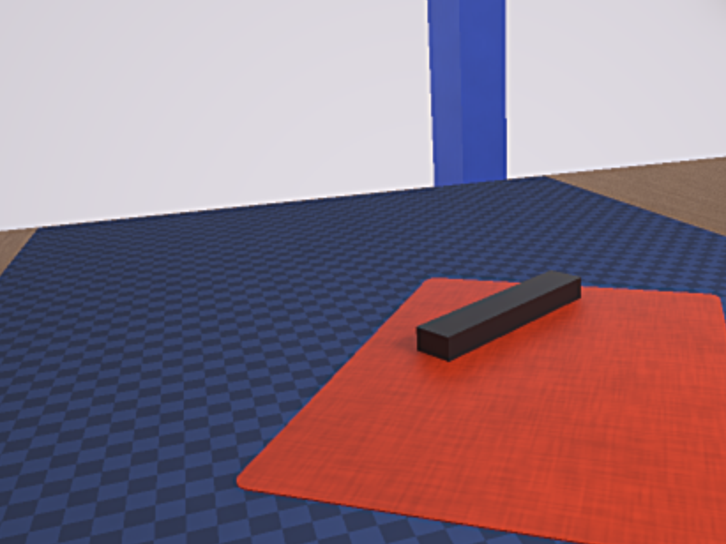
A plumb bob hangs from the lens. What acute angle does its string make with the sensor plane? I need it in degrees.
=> ~17 degrees
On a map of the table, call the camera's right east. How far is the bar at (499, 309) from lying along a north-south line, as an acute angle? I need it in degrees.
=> ~50 degrees
